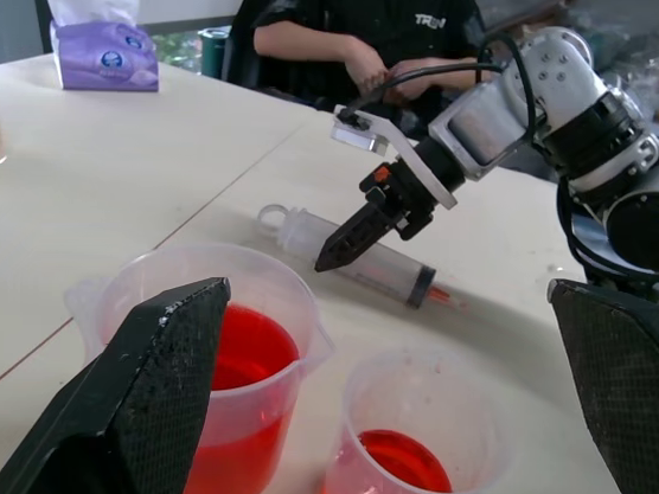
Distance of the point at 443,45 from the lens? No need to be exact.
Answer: About 108 cm
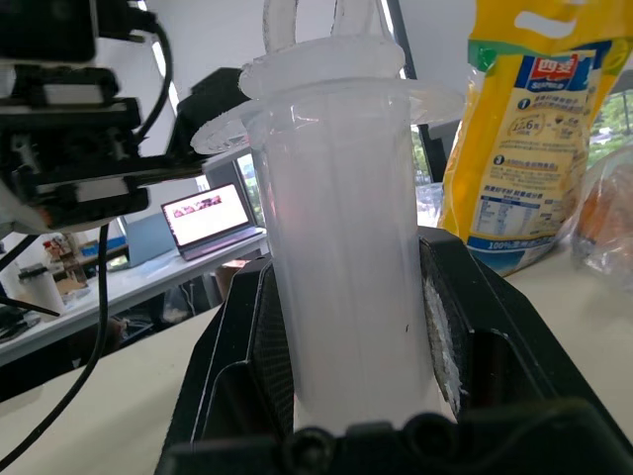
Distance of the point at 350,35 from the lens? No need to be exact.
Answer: About 8 cm
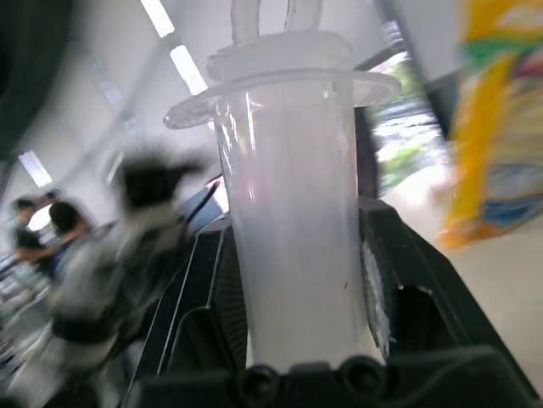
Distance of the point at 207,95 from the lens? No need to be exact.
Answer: About 8 cm
